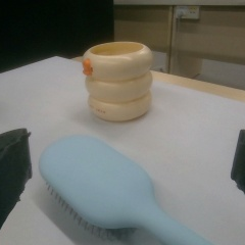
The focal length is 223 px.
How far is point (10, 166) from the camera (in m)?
0.07
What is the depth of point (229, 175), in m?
0.23
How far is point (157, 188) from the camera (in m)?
0.22
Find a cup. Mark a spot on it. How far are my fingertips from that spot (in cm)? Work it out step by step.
Where the fingertips would meet: pixel (127, 135), depth ≈ 11.2 cm
Cup: pixel (118, 83), depth ≈ 30.2 cm
Forward = object depth − fingertip depth = 30.2 − 11.2 = 19.0 cm
Right of the fingertips ≈ 0.3 cm
Down from the fingertips ≈ -6.0 cm
Total distance = √(forward² + right² + down²) = √(19.0² + 0.3² + (-6.0)²) = 19.9 cm
